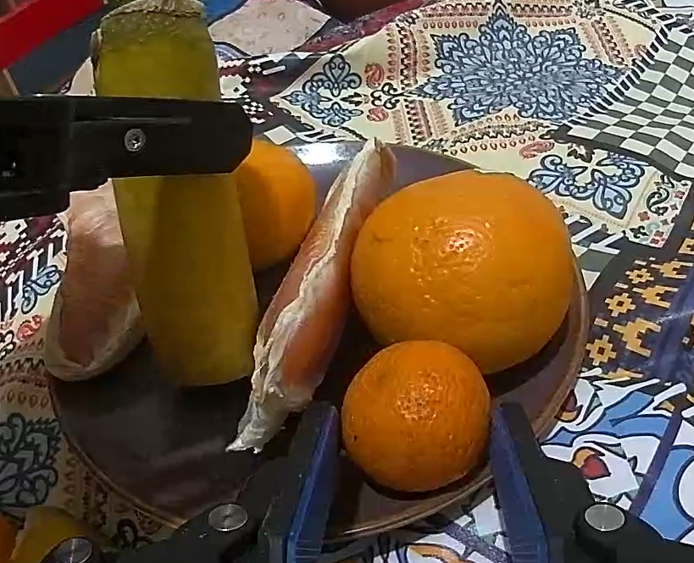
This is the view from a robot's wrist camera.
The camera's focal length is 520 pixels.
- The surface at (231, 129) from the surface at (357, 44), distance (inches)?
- Approx. 9.0 in.
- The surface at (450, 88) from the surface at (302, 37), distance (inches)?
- Approx. 23.7 in.
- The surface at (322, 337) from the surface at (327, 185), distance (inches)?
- Approx. 4.4 in.
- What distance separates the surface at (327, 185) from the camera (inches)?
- Approx. 8.7 in.
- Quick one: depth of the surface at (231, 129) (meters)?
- Approx. 0.126 m.
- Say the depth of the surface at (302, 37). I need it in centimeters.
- Approx. 81.8 cm.
